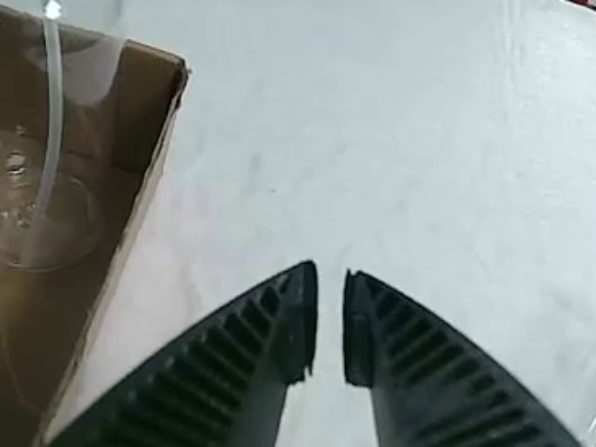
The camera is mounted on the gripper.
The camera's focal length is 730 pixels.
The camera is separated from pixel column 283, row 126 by 11.7 in.
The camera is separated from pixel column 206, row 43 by 12.5 in.
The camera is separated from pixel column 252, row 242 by 10.0 in.
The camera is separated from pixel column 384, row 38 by 14.0 in.
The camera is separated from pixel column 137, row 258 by 9.4 in.
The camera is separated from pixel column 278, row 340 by 4.8 in.
